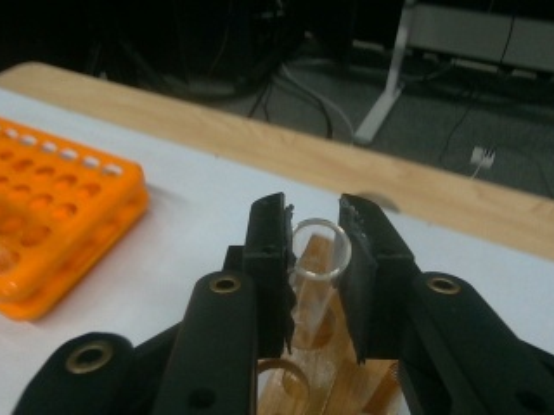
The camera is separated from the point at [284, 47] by 73 inches.
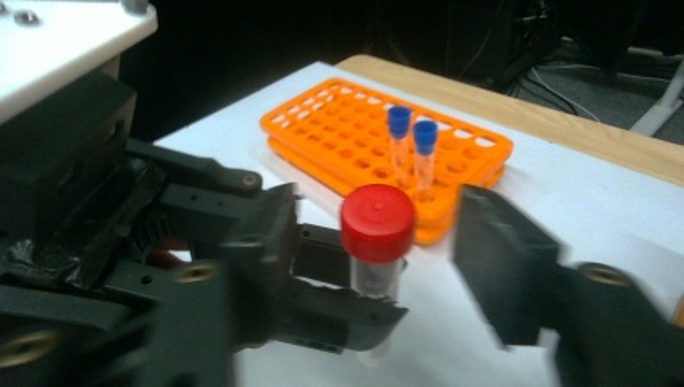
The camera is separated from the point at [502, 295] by 3 inches.
